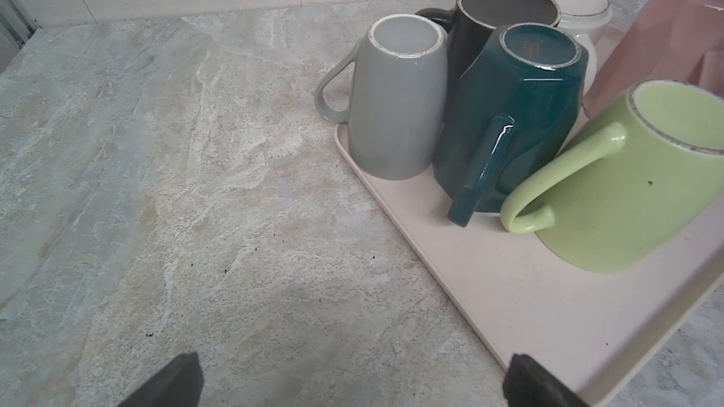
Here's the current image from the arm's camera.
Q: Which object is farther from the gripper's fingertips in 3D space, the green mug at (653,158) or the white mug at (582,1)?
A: white mug
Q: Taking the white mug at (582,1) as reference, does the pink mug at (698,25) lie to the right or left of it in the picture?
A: right
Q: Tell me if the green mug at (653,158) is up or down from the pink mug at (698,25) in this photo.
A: down
